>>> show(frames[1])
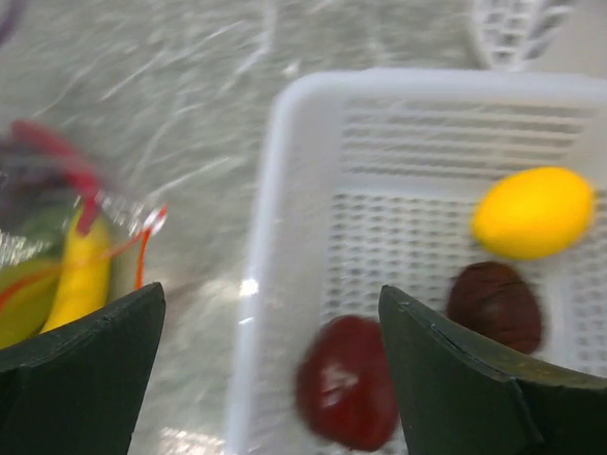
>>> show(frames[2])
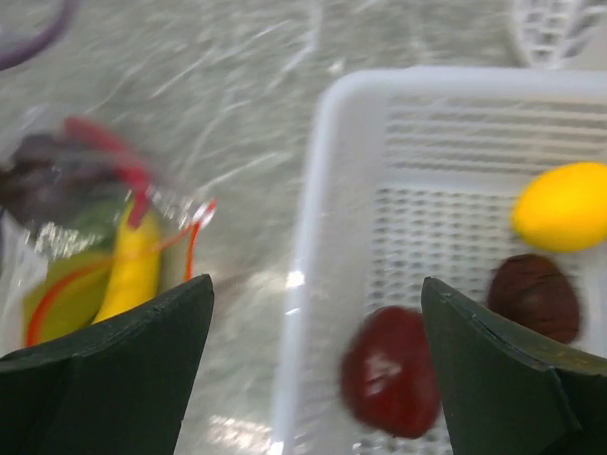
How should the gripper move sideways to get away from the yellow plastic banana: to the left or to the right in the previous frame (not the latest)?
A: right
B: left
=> A: right
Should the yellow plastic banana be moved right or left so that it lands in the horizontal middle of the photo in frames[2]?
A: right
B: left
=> A: right
